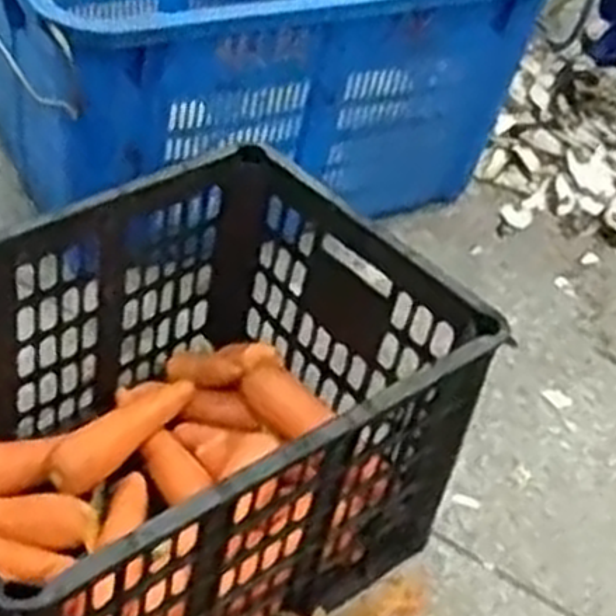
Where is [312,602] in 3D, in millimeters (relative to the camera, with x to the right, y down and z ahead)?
(3, 274, 1016)

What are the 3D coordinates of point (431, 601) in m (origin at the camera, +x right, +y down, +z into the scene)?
(0.116, 0.280, 1.057)

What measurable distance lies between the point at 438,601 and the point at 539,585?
0.108 m

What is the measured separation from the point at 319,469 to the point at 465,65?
692mm

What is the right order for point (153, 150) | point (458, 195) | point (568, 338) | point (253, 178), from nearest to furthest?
point (253, 178), point (153, 150), point (568, 338), point (458, 195)

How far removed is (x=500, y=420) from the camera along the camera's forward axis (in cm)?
127.4

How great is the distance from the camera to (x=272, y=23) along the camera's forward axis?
1.174 metres

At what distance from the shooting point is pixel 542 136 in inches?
66.28

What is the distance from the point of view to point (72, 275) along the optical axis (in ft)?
3.271

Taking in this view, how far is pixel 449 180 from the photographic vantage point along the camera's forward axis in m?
1.527

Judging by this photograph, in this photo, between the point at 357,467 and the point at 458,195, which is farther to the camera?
the point at 458,195

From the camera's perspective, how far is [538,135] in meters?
1.684

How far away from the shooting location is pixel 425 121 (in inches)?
55.36

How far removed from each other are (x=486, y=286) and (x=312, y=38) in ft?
1.324

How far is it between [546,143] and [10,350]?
3.189 ft

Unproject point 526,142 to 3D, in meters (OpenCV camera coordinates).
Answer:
(0.322, -0.247, 1.672)

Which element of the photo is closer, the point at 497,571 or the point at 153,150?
the point at 497,571

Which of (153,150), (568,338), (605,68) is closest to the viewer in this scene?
(153,150)

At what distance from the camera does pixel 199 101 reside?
3.948 feet

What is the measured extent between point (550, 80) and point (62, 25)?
0.989 m

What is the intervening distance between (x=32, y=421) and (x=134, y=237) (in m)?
0.225

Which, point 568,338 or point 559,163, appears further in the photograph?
point 559,163

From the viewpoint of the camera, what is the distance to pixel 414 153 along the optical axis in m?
1.444
